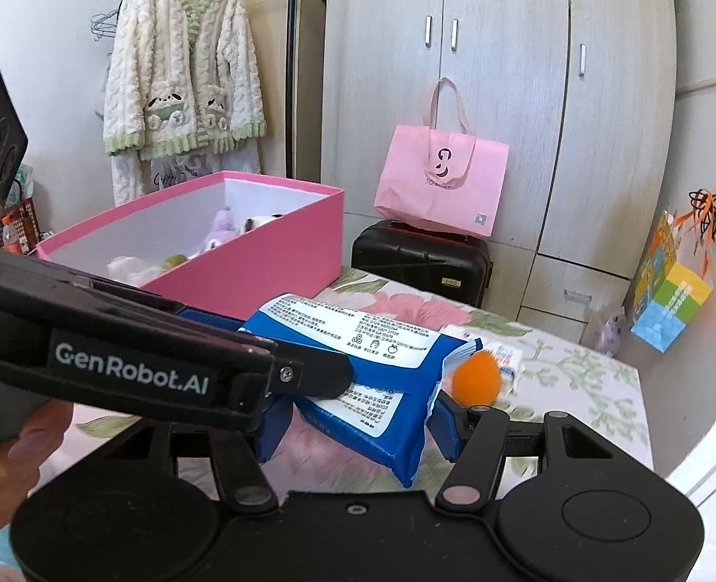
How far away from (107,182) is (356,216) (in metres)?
1.165

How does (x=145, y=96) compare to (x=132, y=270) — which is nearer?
(x=132, y=270)

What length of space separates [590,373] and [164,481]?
383 millimetres

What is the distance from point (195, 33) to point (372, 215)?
855mm

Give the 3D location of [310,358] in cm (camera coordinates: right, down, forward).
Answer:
(-1.6, 2.2, 11.4)

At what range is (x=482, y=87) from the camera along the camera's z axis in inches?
31.67

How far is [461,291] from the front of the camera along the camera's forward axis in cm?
85.7

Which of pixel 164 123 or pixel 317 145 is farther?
pixel 317 145

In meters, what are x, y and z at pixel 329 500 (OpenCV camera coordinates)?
(-0.005, 0.038, 0.056)

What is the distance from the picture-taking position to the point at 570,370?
311 millimetres

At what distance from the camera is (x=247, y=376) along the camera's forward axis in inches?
3.26

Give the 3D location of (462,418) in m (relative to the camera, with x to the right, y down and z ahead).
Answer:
(0.033, 0.040, 0.103)

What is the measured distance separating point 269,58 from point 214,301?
1.189 m

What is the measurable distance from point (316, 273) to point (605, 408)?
1.092ft

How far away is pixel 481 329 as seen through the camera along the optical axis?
0.363 meters

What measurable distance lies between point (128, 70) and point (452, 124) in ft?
3.044

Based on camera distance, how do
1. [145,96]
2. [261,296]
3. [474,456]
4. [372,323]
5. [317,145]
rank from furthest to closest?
[317,145]
[145,96]
[261,296]
[372,323]
[474,456]

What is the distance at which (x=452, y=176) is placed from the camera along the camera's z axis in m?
0.848

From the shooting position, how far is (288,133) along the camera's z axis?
83.5cm

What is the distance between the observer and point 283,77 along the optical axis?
3.534 feet

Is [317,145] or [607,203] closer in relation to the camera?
[607,203]

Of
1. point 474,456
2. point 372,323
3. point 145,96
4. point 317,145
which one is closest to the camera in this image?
point 474,456

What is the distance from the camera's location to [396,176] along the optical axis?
0.899m
